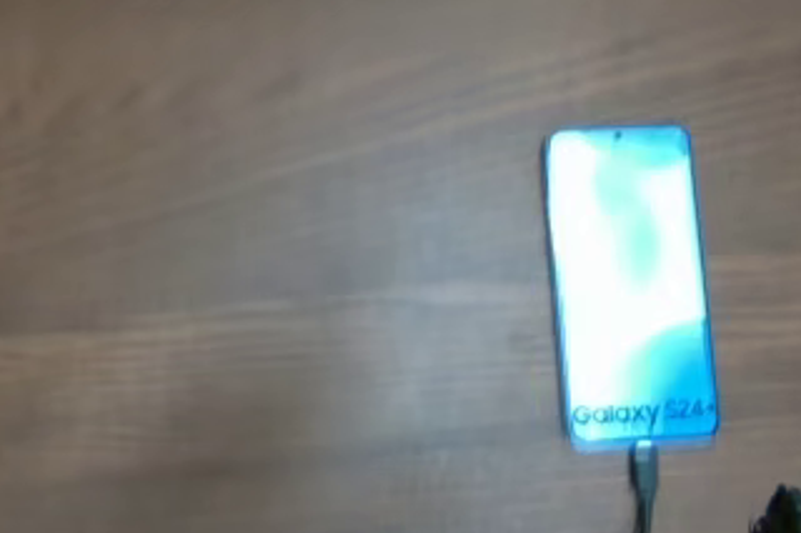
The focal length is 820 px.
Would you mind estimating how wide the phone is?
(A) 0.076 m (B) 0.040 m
A

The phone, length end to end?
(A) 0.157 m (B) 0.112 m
A

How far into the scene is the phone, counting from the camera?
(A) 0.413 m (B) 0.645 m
A

